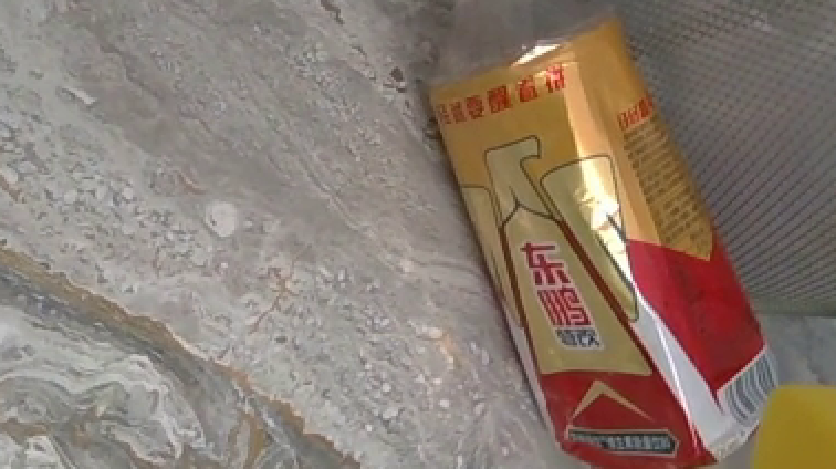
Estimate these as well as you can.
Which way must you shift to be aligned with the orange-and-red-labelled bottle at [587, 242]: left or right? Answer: It's right for the orange-and-red-labelled bottle at [587, 242].
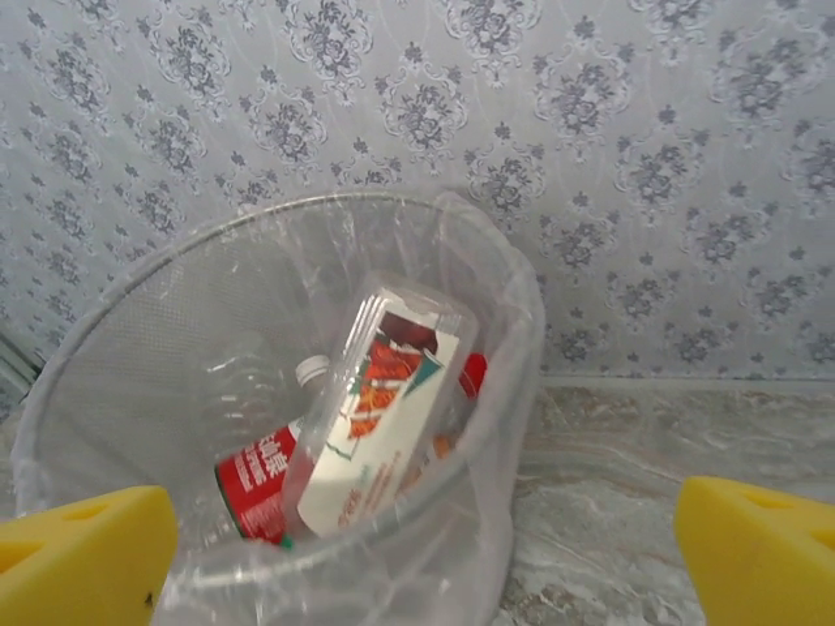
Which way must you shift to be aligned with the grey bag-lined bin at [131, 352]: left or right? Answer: It's left for the grey bag-lined bin at [131, 352].
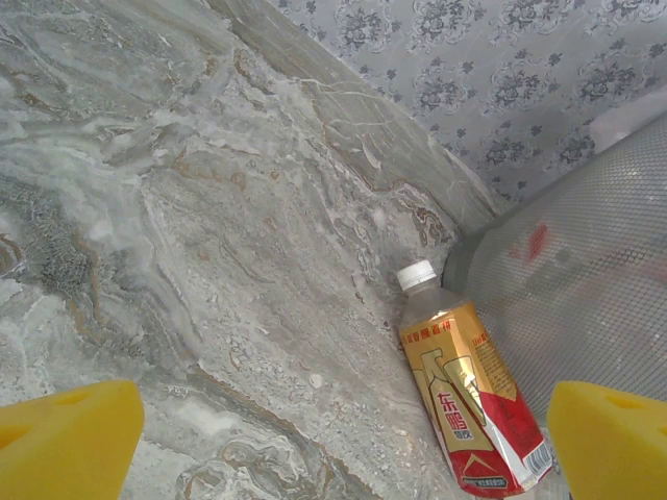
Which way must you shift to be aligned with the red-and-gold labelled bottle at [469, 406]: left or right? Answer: It's right for the red-and-gold labelled bottle at [469, 406].
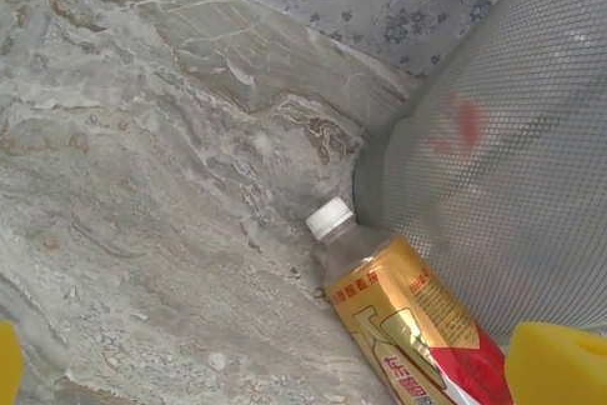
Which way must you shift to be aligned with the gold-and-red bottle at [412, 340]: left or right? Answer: It's right for the gold-and-red bottle at [412, 340].
